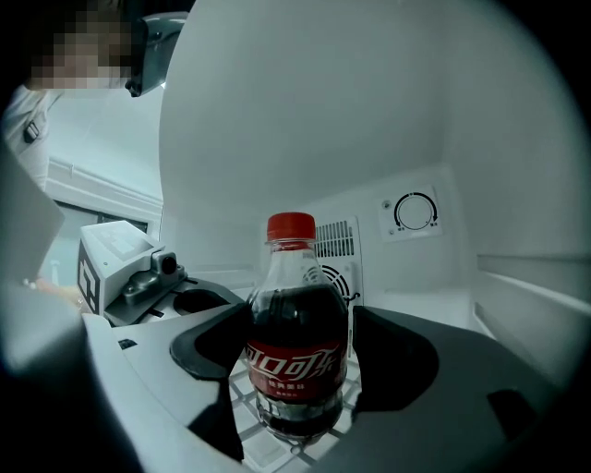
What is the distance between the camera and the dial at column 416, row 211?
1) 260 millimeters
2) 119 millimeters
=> 2
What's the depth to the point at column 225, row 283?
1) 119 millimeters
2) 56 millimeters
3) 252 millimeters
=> 3
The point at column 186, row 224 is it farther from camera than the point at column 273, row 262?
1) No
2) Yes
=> 2
